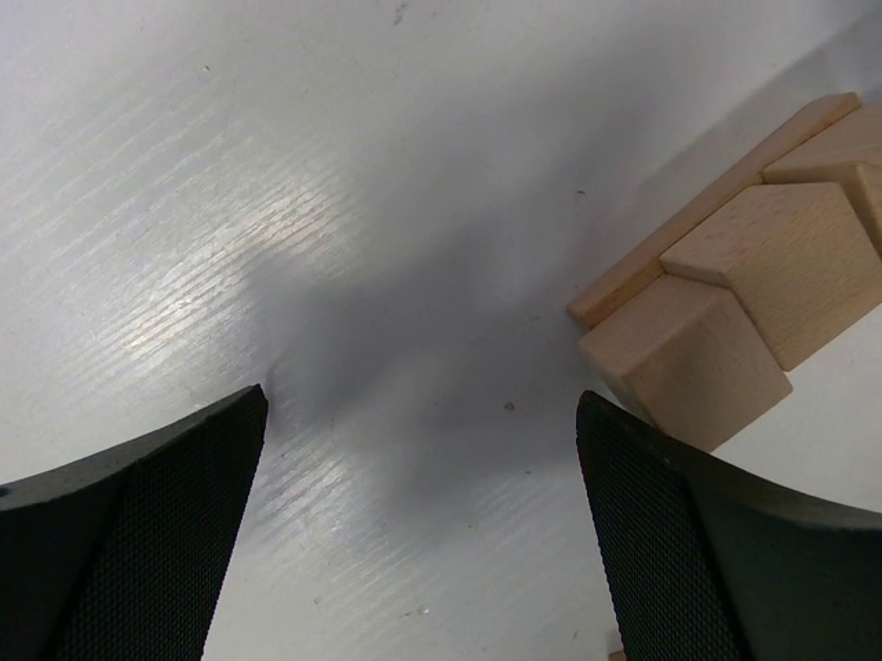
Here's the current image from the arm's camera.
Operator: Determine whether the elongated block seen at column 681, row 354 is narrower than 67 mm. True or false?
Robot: True.
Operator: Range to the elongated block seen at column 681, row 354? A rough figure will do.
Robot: Roughly 5 in from the viewpoint.
